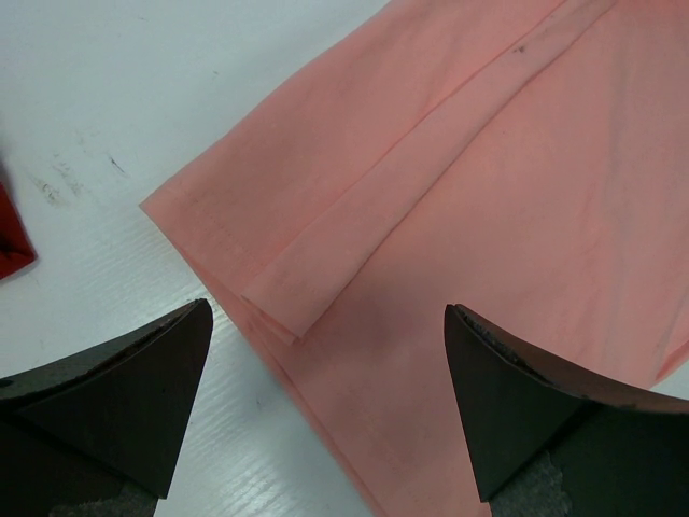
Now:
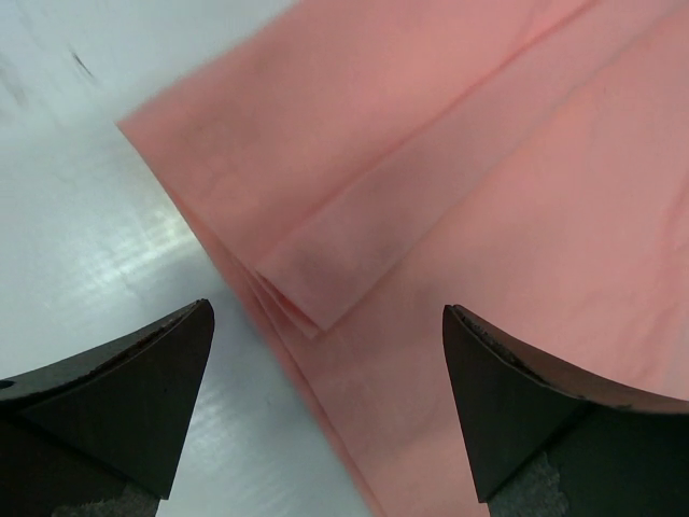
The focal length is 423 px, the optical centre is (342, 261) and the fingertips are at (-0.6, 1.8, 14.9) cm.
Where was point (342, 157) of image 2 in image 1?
[301, 208]
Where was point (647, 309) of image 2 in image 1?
[576, 296]
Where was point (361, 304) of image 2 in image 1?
[327, 312]
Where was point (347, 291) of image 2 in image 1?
[315, 303]
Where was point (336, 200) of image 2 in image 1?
[299, 238]
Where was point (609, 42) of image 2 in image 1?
[494, 97]
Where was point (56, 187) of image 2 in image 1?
[97, 248]
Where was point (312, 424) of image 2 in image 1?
[302, 419]
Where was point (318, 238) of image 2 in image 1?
[288, 266]
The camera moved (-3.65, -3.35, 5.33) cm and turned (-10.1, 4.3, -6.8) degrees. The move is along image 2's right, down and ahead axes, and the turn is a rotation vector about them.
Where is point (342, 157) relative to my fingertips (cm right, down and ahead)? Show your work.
Same point in image 1: (301, 208)
Lens distortion: small
Corrected for the turn = (301, 208) rotated by (10.1, -4.3, 6.8) degrees = (278, 122)
Parallax in x = 278 - 342 = -64 px
Pixels from centre = 278 - 342 = -64 px
Depth = (focal length · move right - pixels from centre · move ahead) / parallax = (423 · (-3.65) - (-64) · 5.33) / (-64) = (-1543.95 - (-341.12)) / (-64) = -1202.83 / (-64) = 18.8 cm
Right of the camera = (x - centre x) · depth / focal length = (342 - 342) · 18.8 / 423 = 0.0 cm
Down from the camera = (y - centre y) · depth / focal length = (157 - 261) · 18.8 / 423 = -4.6 cm
Offset = (right, down, depth) - fingertips = (0.0, -4.6, 18.8) - (-0.6, 1.8, 14.9) = (0.6, -6.4, 3.9) cm
Would closing now pinch that exact spot? no
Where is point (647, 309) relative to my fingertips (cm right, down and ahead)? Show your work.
Same point in image 1: (576, 296)
Lens distortion: small
Corrected for the turn = (576, 296) rotated by (10.1, -4.3, 6.8) degrees = (534, 246)
Parallax in x = 534 - 647 = -113 px
Pixels from centre = 534 - 342 = 192 px
Depth = (focal length · move right - pixels from centre · move ahead) / parallax = (423 · (-3.65) - 192 · 5.33) / (-113) = (-1543.95 - 1023.36) / (-113) = -2567.31 / (-113) = 22.7 cm
Right of the camera ≈ 16.6 cm
Down from the camera ≈ 2.6 cm
Offset = (right, down, depth) - fingertips = (16.6, 2.6, 22.7) - (-0.6, 1.8, 14.9) = (17.2, 0.8, 7.8) cm
Would closing now pinch that exact spot? no
